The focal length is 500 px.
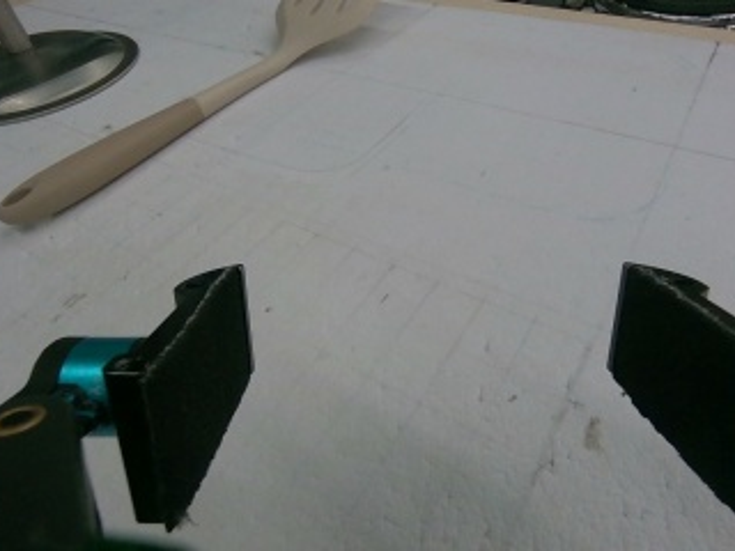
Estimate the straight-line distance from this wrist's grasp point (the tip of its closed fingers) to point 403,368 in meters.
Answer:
0.062

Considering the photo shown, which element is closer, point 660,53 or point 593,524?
point 593,524

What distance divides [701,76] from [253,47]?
29.3 cm

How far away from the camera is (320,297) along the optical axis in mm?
194

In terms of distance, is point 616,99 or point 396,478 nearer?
point 396,478

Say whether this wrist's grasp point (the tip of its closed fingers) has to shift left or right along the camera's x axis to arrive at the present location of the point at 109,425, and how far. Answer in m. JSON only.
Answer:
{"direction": "left", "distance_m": 0.048}

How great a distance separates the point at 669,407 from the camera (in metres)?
0.086

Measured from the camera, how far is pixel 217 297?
0.291 ft

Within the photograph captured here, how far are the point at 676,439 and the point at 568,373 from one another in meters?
0.077

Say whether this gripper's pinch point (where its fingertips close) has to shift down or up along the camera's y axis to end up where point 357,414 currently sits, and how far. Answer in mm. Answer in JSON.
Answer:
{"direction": "down", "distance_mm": 38}

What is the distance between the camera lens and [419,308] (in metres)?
0.185

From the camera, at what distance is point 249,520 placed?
0.140 meters

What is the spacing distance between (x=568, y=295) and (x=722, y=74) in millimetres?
199

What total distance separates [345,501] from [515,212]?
0.451 feet

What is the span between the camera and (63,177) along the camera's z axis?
241 millimetres

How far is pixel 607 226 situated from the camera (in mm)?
204

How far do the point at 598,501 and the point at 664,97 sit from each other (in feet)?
0.753

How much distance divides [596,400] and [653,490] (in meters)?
0.029

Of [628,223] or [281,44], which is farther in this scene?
[281,44]

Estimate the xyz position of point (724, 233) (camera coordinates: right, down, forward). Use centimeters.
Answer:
(14.3, -1.7, 19.5)

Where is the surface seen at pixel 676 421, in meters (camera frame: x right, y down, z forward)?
(0.053, 0.025, 0.084)

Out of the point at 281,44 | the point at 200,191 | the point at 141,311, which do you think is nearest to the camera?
the point at 141,311

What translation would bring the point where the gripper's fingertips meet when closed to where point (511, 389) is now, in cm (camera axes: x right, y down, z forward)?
(3.5, 3.0, 4.7)

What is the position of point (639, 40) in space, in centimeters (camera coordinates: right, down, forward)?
(17.5, -15.1, 31.4)

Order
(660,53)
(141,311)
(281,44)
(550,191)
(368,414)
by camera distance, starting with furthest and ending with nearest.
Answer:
1. (281,44)
2. (660,53)
3. (550,191)
4. (141,311)
5. (368,414)

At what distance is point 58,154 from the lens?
0.945 ft

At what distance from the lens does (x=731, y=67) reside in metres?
0.280
